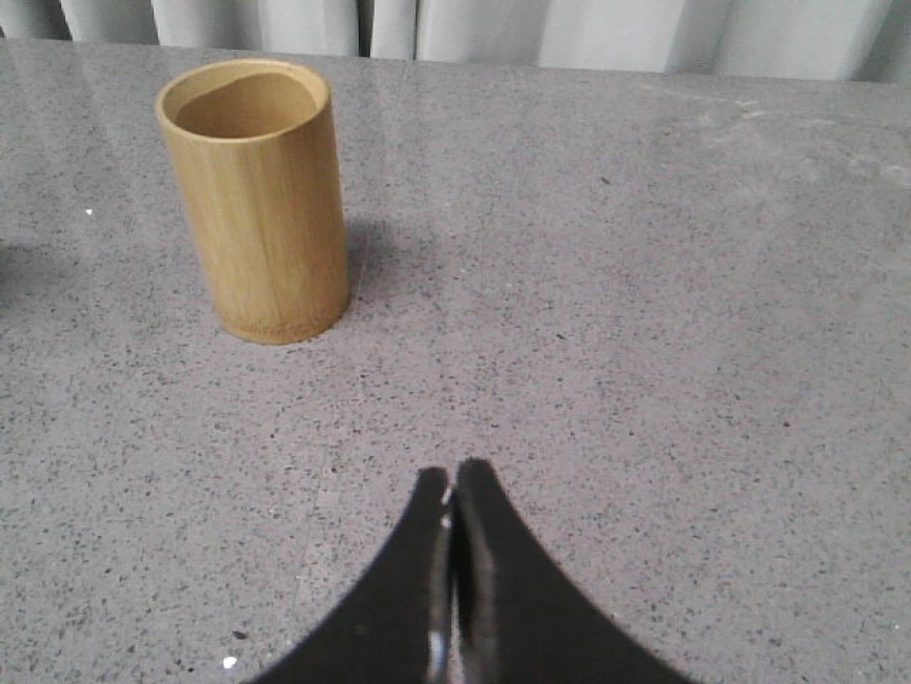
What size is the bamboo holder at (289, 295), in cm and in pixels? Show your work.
Actual size ≈ 14.8 cm
Opposite edges: (238, 59), (270, 343)
Size in pixels = √((270 − 238)² + (343 − 59)²) = 286 px
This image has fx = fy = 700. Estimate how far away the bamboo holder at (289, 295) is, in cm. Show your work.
Distance = focal length × actual size ÷ size in pixels = 700 × 14.8 ÷ 286 = 36.2 cm
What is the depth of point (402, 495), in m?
0.329
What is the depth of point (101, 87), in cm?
59.5
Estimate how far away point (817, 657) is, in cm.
28.3
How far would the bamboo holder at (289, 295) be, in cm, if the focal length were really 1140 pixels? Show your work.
Distance = focal length × actual size ÷ size in pixels = 1140 × 14.8 ÷ 286 = 59.0 cm
